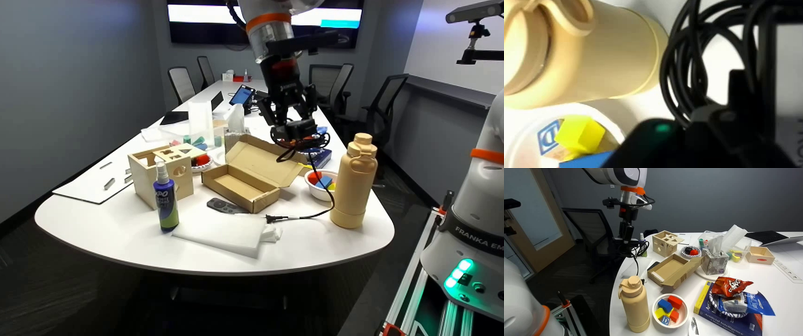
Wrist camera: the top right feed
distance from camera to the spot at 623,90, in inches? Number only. 16.1
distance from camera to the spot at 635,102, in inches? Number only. 19.3
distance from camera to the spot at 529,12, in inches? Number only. 10.2
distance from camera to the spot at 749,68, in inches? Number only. 5.8
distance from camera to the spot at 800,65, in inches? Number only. 5.1
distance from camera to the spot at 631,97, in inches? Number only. 19.3
